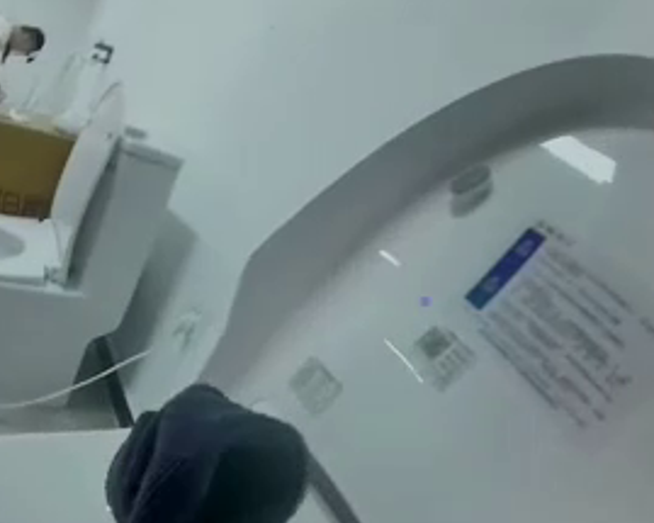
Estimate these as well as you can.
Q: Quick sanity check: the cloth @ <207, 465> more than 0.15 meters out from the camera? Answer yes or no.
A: no
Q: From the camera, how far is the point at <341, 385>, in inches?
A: 12.9
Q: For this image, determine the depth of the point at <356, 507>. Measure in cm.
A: 26.7
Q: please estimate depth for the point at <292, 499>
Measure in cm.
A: 8.7
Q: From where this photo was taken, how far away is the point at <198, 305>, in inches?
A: 28.2
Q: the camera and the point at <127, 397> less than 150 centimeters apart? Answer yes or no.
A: yes
